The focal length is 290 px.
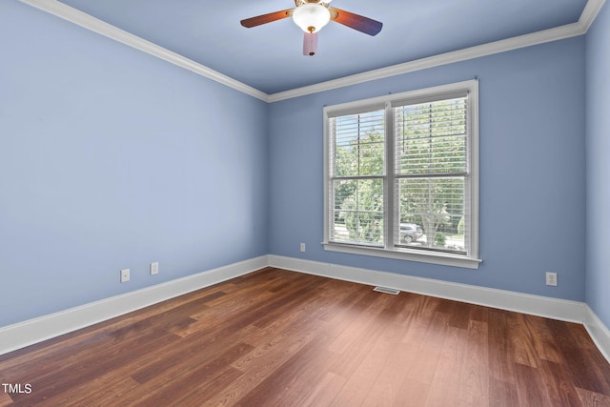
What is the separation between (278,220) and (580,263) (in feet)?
11.3

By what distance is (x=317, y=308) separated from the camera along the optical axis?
9.61 feet

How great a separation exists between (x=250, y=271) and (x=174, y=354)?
213 cm

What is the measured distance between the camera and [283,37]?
2.80 meters

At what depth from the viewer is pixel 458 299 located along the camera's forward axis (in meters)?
3.12

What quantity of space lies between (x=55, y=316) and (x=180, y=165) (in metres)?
1.75

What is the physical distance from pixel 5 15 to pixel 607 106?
436cm

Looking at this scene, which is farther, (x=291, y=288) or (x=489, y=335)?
(x=291, y=288)

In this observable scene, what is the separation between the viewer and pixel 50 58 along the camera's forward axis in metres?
2.31

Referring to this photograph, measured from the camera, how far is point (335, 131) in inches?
157

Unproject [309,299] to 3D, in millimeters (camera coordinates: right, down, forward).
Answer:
(46, 1041, 3162)

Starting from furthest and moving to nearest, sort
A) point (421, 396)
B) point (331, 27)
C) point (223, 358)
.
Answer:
1. point (331, 27)
2. point (223, 358)
3. point (421, 396)

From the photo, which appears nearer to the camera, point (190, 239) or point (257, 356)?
point (257, 356)

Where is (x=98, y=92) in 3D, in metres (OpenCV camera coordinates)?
(-1.83, -0.98, 2.59)

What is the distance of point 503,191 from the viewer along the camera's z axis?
2922 mm

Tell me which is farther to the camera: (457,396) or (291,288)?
(291,288)

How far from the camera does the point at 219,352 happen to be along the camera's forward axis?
2125mm

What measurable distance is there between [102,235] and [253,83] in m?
2.64

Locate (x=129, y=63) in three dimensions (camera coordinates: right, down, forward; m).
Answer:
(-1.69, -1.35, 2.81)

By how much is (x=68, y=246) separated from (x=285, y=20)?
8.64 ft

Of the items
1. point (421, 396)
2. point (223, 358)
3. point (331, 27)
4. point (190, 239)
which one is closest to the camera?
point (421, 396)

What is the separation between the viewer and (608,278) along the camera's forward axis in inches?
81.4

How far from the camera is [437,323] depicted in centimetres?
259
